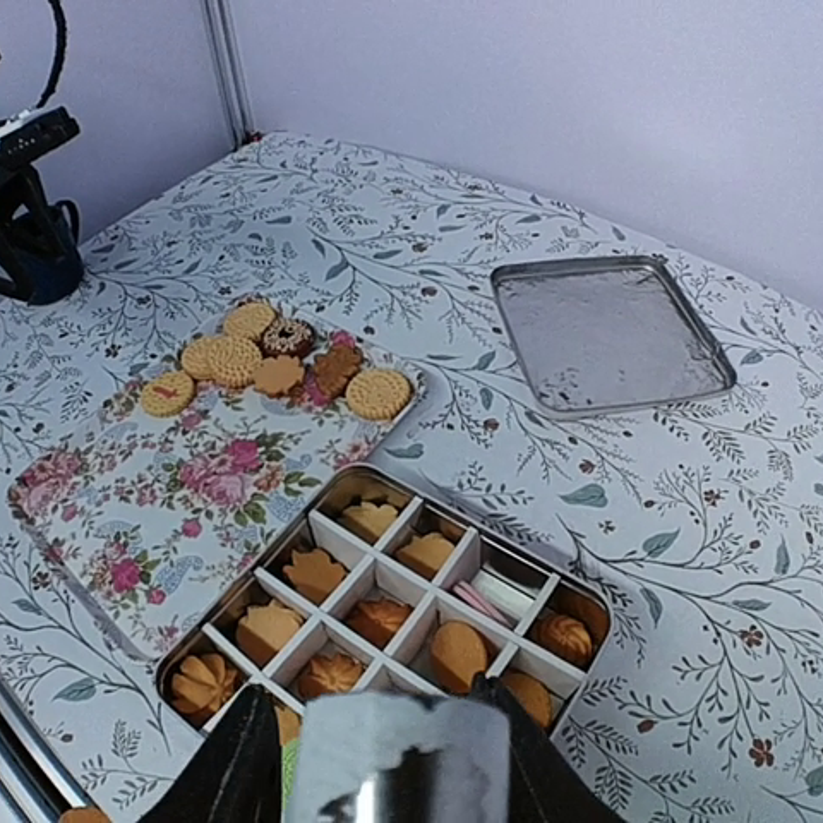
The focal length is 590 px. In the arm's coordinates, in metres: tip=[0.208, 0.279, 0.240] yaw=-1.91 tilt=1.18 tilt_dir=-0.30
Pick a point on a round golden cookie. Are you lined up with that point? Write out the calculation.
Round golden cookie: at (379, 393)
Spot straight below the gripper: (414, 795)
Offset right in the picture: about -0.011 m
Offset up in the picture: about 0.277 m
Picture right, in the arm's axes = (cos(yaw), sin(yaw)) = (cos(-1.91), sin(-1.91)) = (-0.333, -0.943)
Picture up, in the arm's axes = (-sin(yaw), cos(yaw)) = (0.943, -0.333)
Move = offset right * picture right + offset up * picture up = -0.011 * (-0.333, -0.943) + 0.277 * (0.943, -0.333) = (0.265, -0.082) m
Goal = tip + move = (0.208, 0.279) + (0.265, -0.082) = (0.473, 0.197) m
Distance to move = sqrt(0.265^2 + (-0.082)^2) = 0.277 m
Lined up (within 0.02 m)? 0.277 >= 0.02, so no
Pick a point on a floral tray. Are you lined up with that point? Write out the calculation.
Floral tray: at (150, 510)
Spot straight below the gripper: (414, 795)
Offset right in the picture: about -0.179 m
Offset up in the picture: about 0.190 m
Picture right, in the arm's axes = (cos(yaw), sin(yaw)) = (cos(-1.91), sin(-1.91)) = (-0.333, -0.943)
Picture up, in the arm's axes = (-sin(yaw), cos(yaw)) = (0.943, -0.333)
Move = offset right * picture right + offset up * picture up = -0.179 * (-0.333, -0.943) + 0.190 * (0.943, -0.333) = (0.239, 0.106) m
Goal = tip + move = (0.208, 0.279) + (0.239, 0.106) = (0.447, 0.385) m
Distance to move = sqrt(0.239^2 + 0.106^2) = 0.261 m
Lined up (within 0.02 m)? 0.261 >= 0.02, so no
